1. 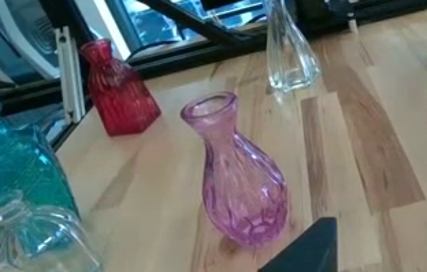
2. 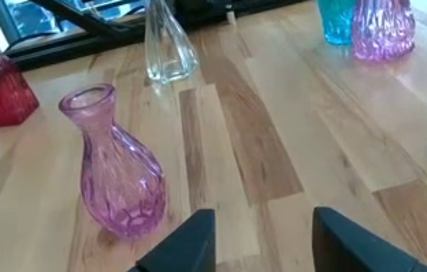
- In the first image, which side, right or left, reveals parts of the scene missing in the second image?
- left
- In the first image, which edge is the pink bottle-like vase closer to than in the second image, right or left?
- right
